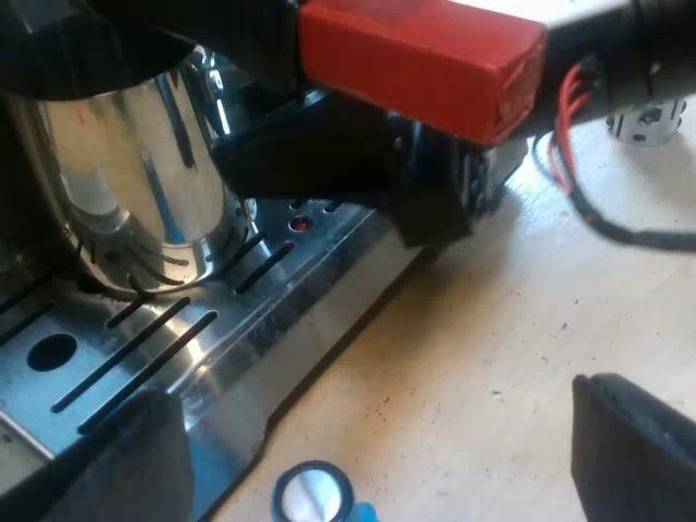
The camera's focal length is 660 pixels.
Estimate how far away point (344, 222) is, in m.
0.30
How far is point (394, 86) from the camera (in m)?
0.13
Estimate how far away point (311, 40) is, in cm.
13.5
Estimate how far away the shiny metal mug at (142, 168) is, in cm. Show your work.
Physical size ≈ 6.8 cm
Opposite edges: (51, 211), (206, 138)
Apparent size = √((206 − 51)² + (211 − 138)²) = 171 px
Distance = focal length × physical size / apparent size = 660 × 6.8 / 171 = 26.2 cm
